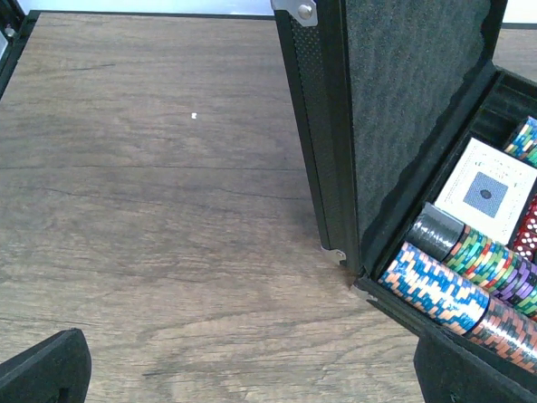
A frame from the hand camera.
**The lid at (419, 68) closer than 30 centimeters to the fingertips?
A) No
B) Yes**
B)

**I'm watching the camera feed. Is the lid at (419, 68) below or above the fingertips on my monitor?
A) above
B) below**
A)

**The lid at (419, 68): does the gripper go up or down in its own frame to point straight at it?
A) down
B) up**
B)

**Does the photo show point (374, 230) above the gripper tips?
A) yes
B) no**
A)

